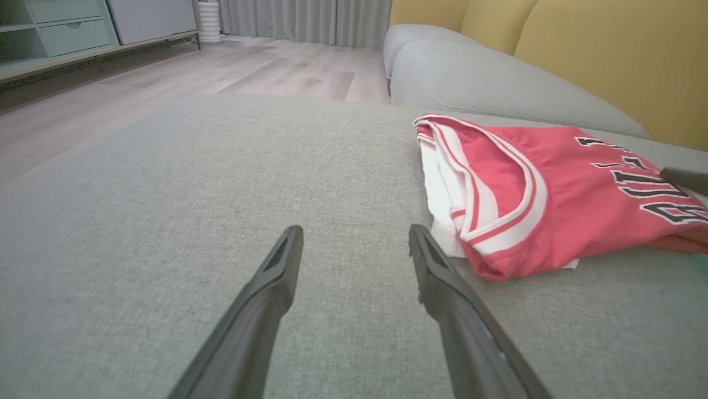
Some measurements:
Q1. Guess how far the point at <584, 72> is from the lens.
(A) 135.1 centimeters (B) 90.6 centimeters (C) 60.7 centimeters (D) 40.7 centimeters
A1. (B)

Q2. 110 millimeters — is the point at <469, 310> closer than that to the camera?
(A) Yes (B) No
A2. (A)

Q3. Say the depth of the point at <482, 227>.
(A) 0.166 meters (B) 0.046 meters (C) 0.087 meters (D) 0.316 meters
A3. (A)

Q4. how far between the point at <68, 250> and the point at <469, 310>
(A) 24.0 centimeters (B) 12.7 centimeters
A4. (A)

